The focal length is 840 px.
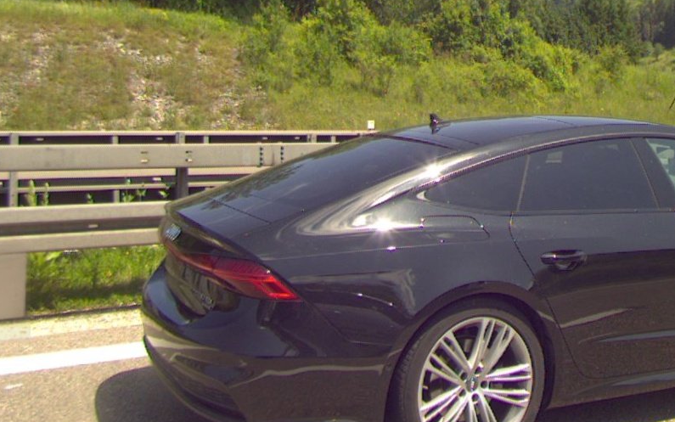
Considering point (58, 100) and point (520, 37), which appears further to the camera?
point (520, 37)

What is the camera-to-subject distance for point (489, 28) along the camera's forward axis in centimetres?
3893

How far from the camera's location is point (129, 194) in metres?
7.98

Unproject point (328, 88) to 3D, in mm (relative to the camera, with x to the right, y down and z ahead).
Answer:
(-341, -4681, 33304)

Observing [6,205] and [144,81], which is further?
[144,81]

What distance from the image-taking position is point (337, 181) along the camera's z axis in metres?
3.42

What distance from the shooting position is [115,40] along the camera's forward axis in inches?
1338

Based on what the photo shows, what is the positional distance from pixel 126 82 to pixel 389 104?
9700 mm

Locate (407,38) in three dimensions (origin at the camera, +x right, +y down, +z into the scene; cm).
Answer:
(323, -769, 3840)

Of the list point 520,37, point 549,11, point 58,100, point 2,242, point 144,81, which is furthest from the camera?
point 549,11

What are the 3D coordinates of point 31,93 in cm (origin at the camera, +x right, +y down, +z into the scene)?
(-966, -370, 2836)

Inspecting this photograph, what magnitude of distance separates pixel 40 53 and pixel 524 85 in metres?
19.6

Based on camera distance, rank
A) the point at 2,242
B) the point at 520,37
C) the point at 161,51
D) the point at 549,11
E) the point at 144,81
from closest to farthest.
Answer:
the point at 2,242
the point at 144,81
the point at 161,51
the point at 520,37
the point at 549,11

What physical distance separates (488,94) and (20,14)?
62.4 ft

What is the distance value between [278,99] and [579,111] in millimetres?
13411

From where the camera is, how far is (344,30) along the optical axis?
3617 centimetres

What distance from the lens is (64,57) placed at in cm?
3171

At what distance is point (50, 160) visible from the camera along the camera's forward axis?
644cm

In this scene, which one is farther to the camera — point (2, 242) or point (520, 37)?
point (520, 37)

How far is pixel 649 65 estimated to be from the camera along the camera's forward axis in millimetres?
40588

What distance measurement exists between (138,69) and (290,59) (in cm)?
600

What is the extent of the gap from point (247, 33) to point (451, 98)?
8833 millimetres

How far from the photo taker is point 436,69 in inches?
1406
